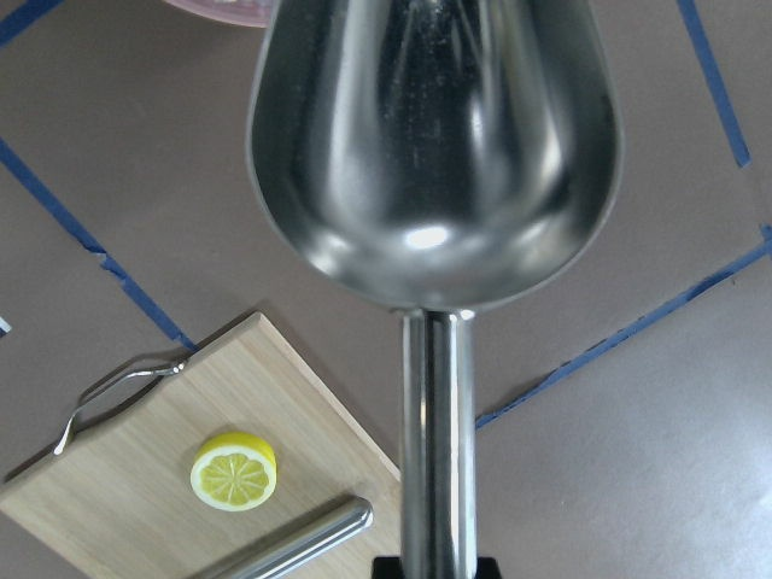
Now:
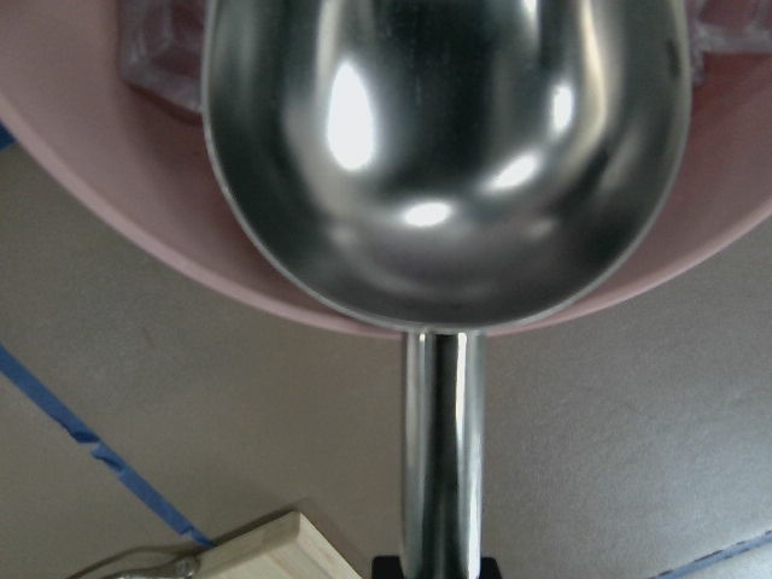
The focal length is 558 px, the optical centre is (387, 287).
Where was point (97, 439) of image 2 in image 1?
[104, 252]
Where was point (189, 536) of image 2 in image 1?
[179, 341]
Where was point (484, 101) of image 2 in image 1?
moved
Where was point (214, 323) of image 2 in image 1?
[179, 146]
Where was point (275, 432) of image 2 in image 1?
[233, 238]
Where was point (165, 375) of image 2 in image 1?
[149, 192]
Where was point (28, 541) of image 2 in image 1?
[58, 352]
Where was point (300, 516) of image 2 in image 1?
[261, 315]
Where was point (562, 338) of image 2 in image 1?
hidden
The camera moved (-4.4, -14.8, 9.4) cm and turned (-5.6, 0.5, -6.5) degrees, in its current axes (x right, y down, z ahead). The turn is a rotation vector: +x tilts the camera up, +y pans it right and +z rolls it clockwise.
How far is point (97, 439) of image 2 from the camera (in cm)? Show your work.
Match in image 1: (104, 252)
Lens distortion: small
Without the rotation = (104, 252) rotated by (5.6, -0.5, 6.5) degrees = (103, 164)
Shift in y = 164 - 439 = -275 px
Pixels from centre = 164 - 287 = -123 px
Depth = (focal length × move down - pixels from centre × move ahead) / shift = (558 × (-14.8) - (-123) × 9.4) / (-275) = (-8258.4 - (-1156.2)) / (-275) = -7102.2 / (-275) = 25.8 cm
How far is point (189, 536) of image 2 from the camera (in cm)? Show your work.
Match in image 1: (179, 341)
Lens distortion: small
Without the rotation = (179, 341) rotated by (5.6, -0.5, 6.5) degrees = (172, 262)
Shift in y = 262 - 536 = -274 px
Pixels from centre = 262 - 287 = -25 px
Depth = (focal length × move down - pixels from centre × move ahead) / shift = (558 × (-14.8) - (-25) × 9.4) / (-274) = (-8258.4 - (-235)) / (-274) = -8023.4 / (-274) = 29.3 cm
